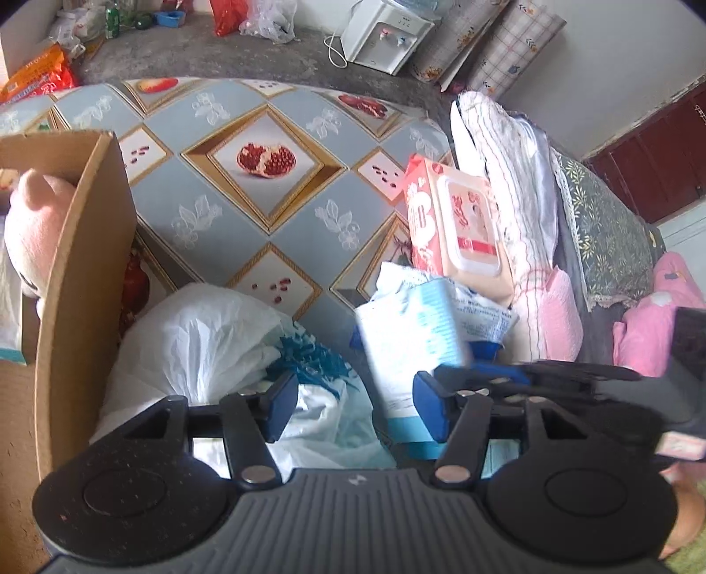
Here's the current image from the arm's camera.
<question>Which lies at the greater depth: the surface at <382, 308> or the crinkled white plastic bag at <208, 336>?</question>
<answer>The surface at <382, 308>.</answer>
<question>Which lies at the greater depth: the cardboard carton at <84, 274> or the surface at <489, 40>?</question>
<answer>The surface at <489, 40>.</answer>
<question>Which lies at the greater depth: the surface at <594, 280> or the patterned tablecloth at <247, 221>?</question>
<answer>The surface at <594, 280>.</answer>
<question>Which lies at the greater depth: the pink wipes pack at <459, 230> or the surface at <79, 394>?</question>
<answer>The pink wipes pack at <459, 230>.</answer>
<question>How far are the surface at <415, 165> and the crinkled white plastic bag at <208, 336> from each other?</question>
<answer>~30.8 cm.</answer>
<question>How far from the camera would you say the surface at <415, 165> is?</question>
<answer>~36.2 cm.</answer>
